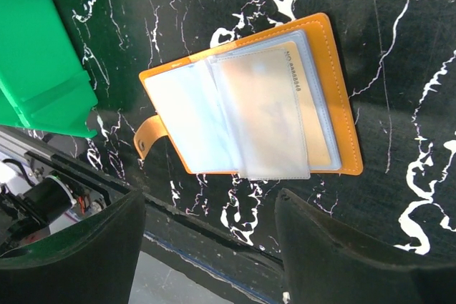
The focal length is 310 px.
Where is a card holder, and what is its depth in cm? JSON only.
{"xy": [255, 121], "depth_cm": 21.6}
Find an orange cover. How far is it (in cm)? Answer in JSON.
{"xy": [314, 25], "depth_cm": 16.2}
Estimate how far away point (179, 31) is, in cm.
22.0
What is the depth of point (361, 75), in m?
0.17
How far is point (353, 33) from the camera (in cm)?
16.2
